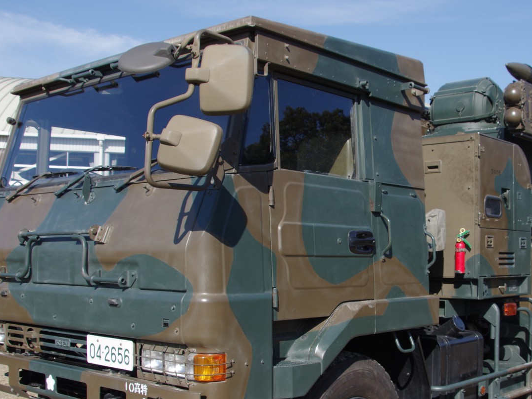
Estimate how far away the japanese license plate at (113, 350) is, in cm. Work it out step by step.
Edges: (86, 349), (134, 356)
Actual size ≈ 24.9 cm
Apparent size = √((134 − 86)² + (356 − 349)²) = 49 px
Focal length ≈ 770 px
Distance from the camera = focal length × actual size ÷ apparent size = 770 × 24.9 ÷ 49 = 391.3 cm
